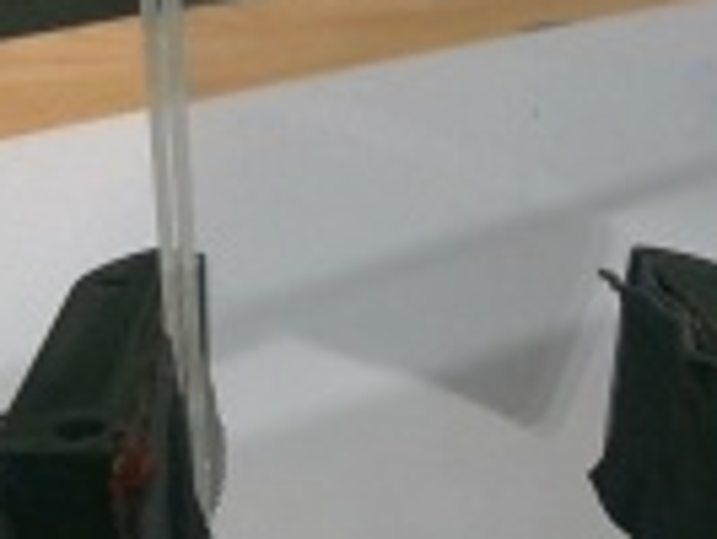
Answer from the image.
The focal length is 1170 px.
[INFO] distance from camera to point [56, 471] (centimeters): 8
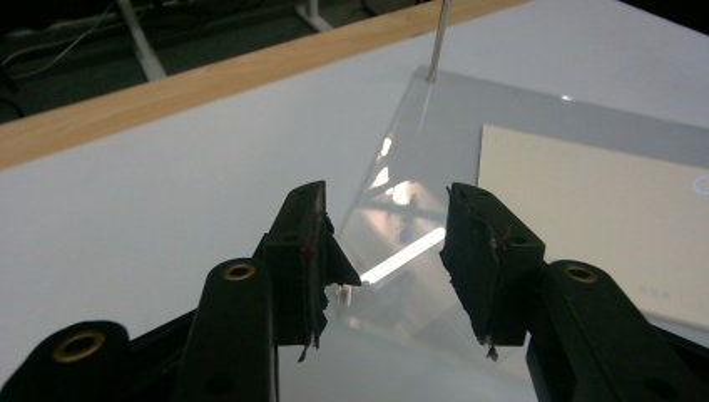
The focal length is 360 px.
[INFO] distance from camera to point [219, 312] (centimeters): 6
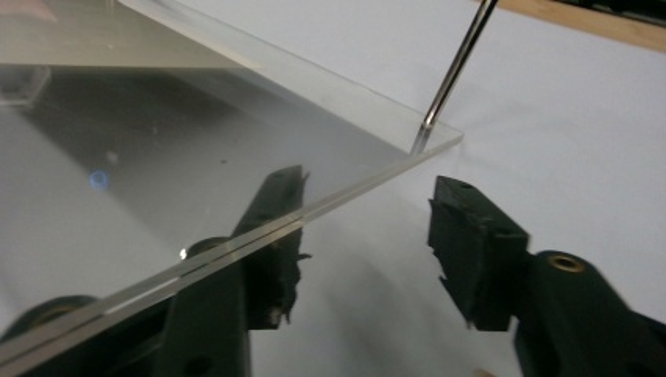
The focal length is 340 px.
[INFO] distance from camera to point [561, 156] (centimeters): 16
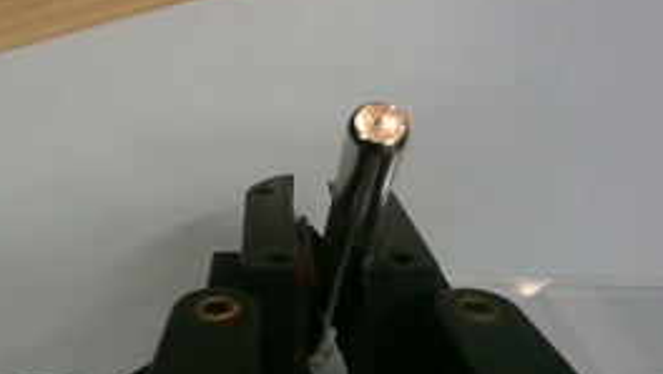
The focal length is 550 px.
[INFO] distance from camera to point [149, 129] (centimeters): 14
